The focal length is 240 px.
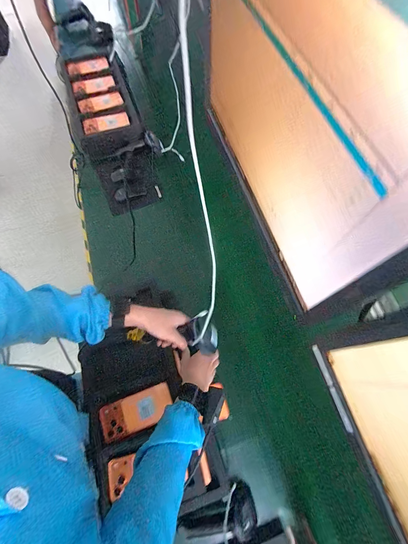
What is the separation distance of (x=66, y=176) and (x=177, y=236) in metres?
1.353

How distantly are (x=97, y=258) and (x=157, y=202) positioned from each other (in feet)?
0.901

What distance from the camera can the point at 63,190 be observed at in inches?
65.42

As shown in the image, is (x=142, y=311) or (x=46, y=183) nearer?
(x=142, y=311)

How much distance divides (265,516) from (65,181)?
1985 millimetres

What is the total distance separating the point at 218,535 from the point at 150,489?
0.979 ft

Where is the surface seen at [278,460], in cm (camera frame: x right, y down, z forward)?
(19.2, 48.5, 60.4)

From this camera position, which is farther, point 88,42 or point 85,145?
point 88,42

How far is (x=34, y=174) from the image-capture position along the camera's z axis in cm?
169.1

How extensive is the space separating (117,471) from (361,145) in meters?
0.659

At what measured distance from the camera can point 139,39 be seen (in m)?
1.097

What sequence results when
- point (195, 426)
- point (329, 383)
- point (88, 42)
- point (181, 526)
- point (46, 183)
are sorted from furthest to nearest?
point (46, 183)
point (88, 42)
point (181, 526)
point (195, 426)
point (329, 383)

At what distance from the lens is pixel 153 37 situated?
1.090 m

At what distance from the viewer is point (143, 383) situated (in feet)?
1.867

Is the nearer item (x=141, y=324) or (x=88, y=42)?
(x=141, y=324)

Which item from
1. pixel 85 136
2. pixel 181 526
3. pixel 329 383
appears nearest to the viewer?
pixel 329 383

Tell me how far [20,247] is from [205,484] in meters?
1.689

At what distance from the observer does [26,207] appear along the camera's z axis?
1595mm

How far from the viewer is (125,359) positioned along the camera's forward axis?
590 millimetres

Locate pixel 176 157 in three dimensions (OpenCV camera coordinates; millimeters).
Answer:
(-98, -405, 881)

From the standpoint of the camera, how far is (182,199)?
2.725 ft

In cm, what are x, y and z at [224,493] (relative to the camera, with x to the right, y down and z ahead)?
(4.5, 47.2, 49.5)

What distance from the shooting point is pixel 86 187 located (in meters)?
0.854
